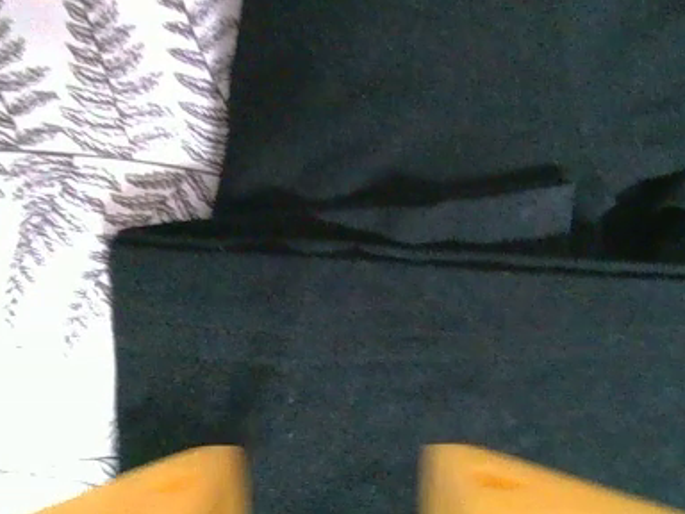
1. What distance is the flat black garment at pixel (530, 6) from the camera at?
17.1cm
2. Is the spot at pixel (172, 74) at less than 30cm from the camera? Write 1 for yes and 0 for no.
1
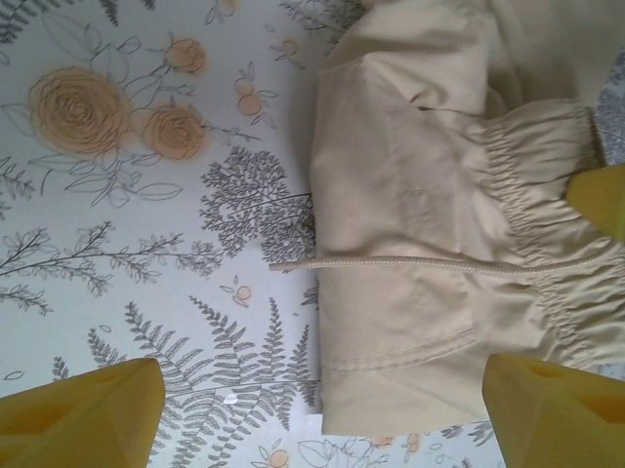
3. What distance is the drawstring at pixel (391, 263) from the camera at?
18.4cm
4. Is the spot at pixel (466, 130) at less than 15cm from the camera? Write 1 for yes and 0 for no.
0
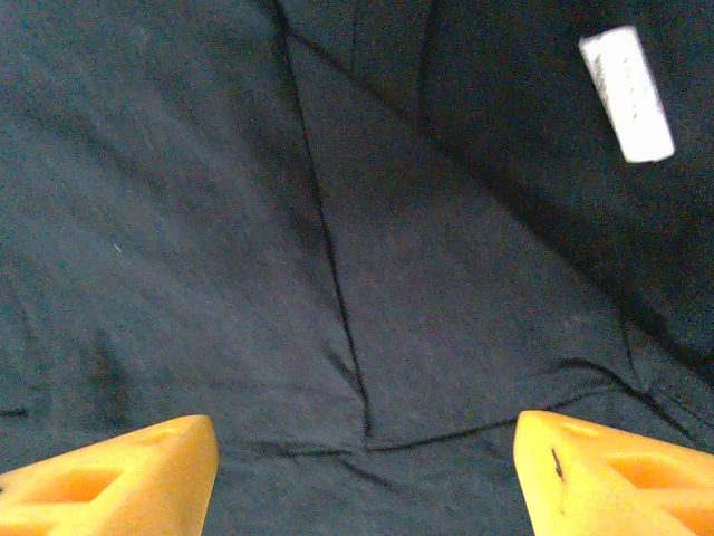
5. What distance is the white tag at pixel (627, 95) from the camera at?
10.9cm
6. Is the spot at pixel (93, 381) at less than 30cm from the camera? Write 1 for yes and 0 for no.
1
